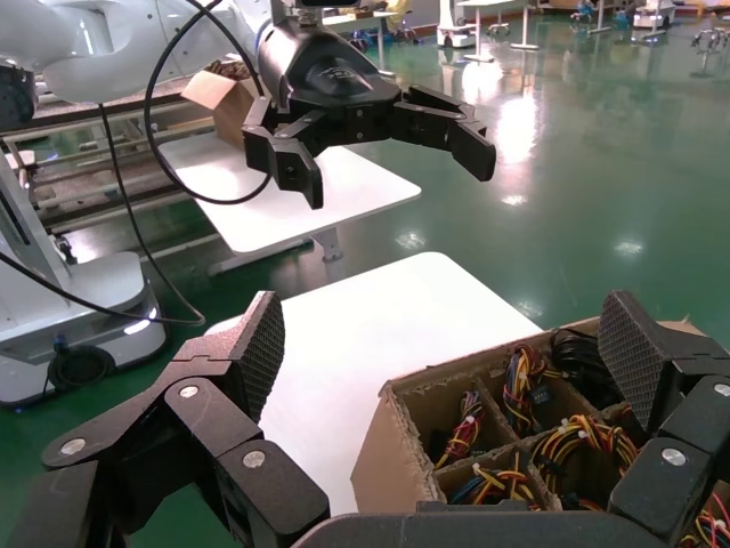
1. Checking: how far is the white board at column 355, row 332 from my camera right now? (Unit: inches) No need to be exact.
34 in
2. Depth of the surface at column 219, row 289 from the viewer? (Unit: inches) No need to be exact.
89 in
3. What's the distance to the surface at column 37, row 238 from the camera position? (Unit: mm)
1538 mm
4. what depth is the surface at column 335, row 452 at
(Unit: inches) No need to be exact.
25 in
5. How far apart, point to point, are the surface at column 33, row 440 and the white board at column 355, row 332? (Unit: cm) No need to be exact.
138 cm
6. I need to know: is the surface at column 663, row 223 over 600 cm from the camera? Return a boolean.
false
